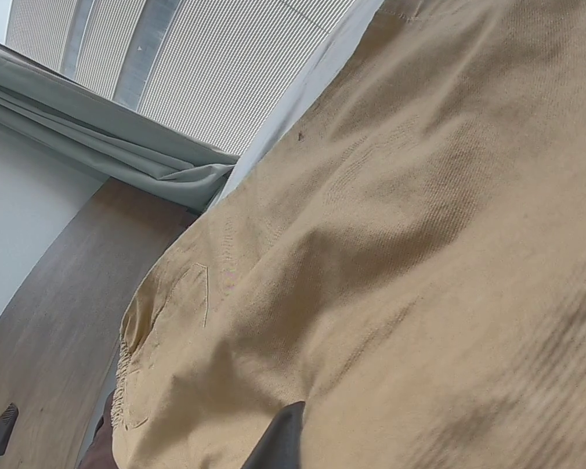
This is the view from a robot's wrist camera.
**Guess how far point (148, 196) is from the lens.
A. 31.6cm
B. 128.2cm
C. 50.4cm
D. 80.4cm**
B. 128.2cm

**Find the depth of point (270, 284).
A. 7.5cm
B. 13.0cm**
B. 13.0cm

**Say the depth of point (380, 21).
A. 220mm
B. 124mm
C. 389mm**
A. 220mm

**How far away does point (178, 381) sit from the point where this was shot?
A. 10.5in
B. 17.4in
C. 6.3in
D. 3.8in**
C. 6.3in

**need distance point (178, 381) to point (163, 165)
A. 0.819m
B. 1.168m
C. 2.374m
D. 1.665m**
B. 1.168m

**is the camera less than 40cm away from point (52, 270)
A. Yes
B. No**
B. No

